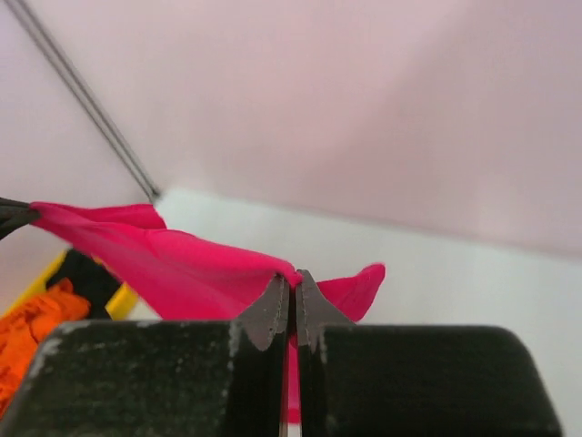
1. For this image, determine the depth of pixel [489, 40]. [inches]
Approx. 15.5 inches.
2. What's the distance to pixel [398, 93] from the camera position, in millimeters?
Approx. 491 millimeters.
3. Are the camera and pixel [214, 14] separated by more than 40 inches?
No.
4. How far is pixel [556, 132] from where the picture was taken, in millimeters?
Approx. 445 millimeters.
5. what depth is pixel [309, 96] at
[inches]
Approx. 22.0 inches.
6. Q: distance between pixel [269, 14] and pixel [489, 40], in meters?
Approx. 0.283 meters.
